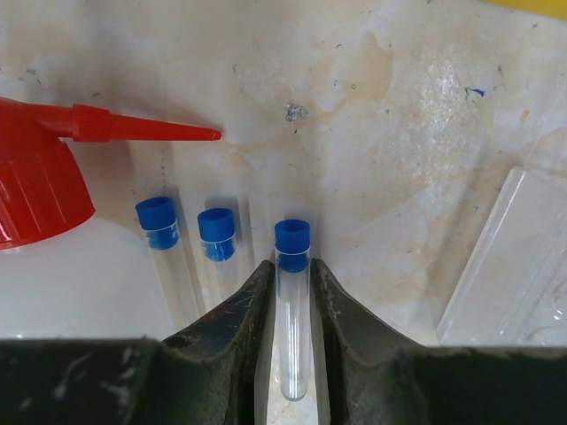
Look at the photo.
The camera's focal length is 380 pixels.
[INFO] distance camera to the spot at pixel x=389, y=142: 12.8 centimeters.
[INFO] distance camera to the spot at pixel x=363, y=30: 11.6 centimeters.
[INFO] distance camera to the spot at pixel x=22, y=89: 13.4 centimeters.
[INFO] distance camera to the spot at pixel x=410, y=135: 12.7 centimeters.
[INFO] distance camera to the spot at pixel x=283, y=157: 13.4 centimeters.
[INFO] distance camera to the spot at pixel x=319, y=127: 12.9 centimeters.
